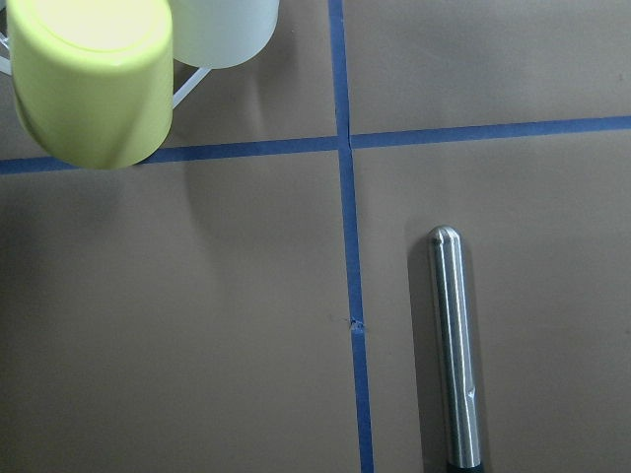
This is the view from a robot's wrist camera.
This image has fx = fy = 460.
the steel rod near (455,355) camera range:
32.4 centimeters.
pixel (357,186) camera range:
32.8 centimeters.
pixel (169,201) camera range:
32.3 centimeters.
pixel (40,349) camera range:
32.6 centimeters.
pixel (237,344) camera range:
33.2 centimeters.
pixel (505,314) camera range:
34.0 centimeters.
